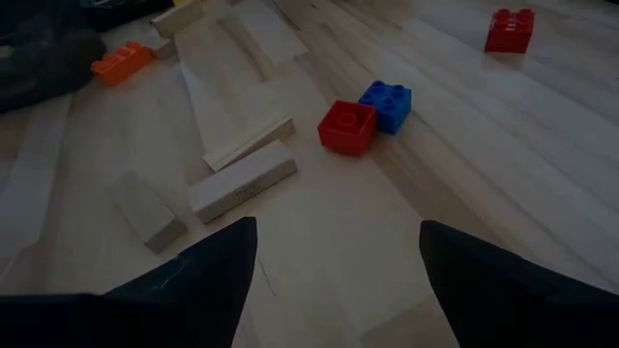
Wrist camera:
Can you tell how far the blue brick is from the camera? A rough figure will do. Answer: Roughly 23 centimetres from the viewpoint.
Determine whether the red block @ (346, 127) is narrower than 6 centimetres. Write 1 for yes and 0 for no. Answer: 1
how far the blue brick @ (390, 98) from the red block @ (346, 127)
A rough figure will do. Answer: My estimate is 4 centimetres.
